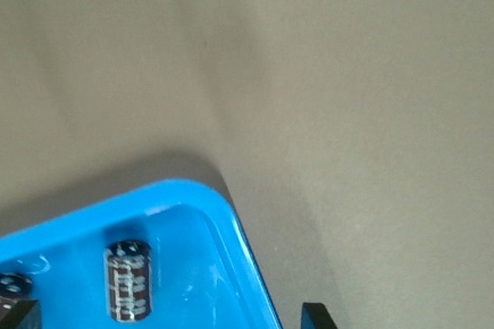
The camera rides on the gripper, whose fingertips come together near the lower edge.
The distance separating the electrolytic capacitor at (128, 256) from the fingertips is 11 centimetres.
